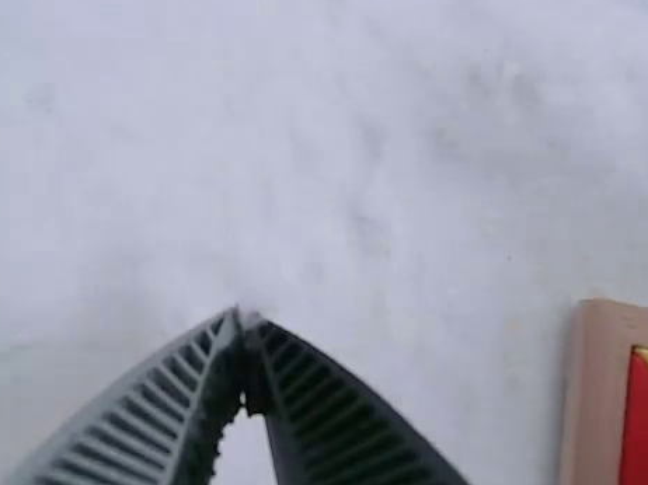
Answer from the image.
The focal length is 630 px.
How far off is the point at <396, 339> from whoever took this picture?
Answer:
Approximately 6.4 in.
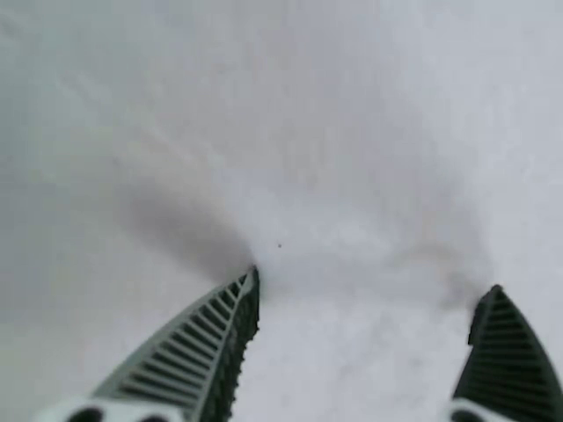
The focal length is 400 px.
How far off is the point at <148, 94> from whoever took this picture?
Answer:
Approximately 3.8 in.
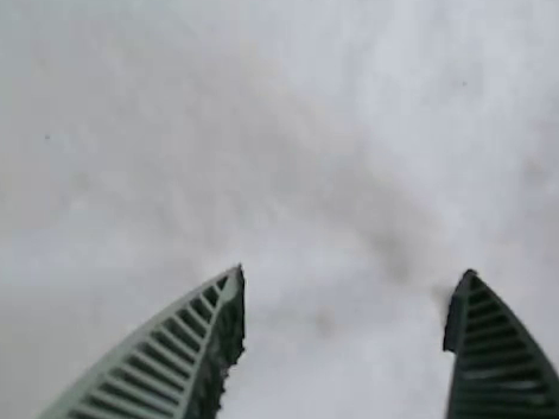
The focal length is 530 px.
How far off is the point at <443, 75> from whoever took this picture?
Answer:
Approximately 4.8 in.
